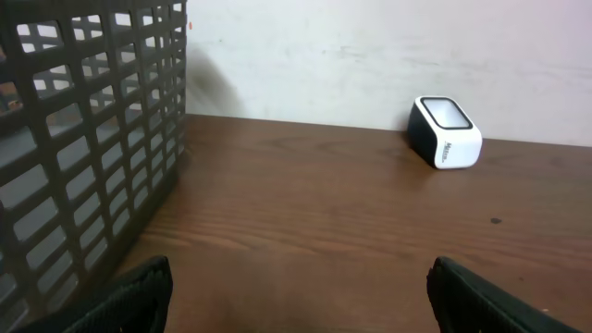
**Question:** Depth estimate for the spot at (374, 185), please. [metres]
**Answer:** 0.442 metres

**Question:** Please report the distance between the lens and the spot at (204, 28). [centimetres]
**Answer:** 51.5 centimetres

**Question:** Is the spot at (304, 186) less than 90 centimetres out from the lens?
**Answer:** yep

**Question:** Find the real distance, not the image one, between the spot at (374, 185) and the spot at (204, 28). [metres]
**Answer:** 0.388 metres

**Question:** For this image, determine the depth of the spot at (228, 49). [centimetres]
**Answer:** 53.4 centimetres

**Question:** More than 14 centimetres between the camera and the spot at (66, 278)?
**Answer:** yep

